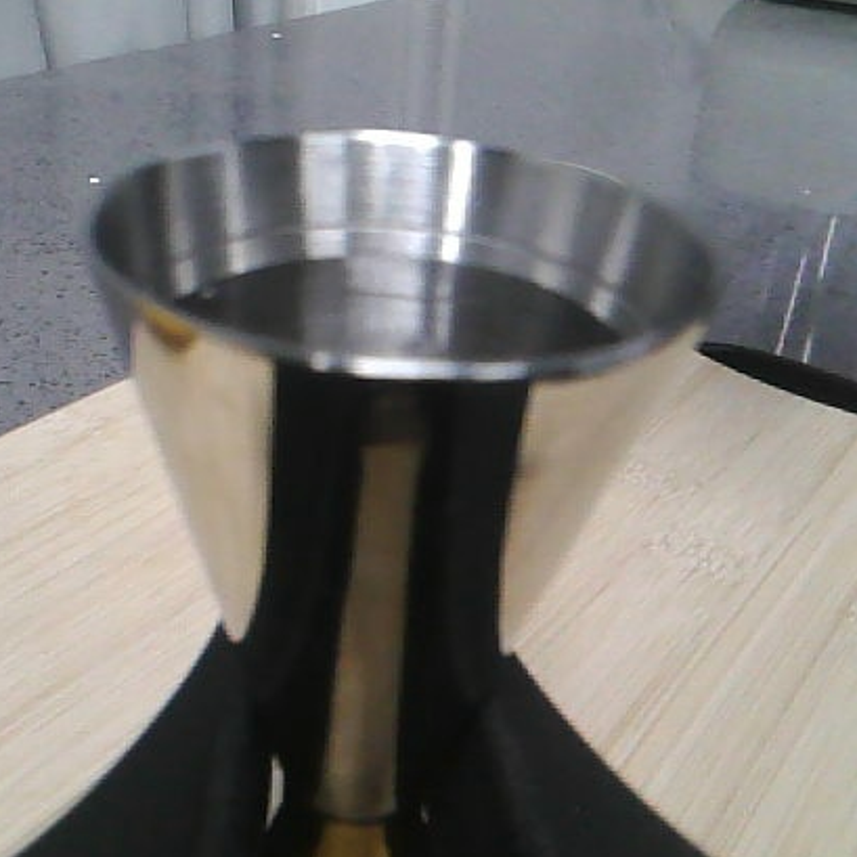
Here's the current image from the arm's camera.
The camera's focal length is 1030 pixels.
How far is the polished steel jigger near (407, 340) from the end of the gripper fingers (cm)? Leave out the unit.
4.3

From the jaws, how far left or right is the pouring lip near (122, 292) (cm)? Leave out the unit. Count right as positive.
-1.5

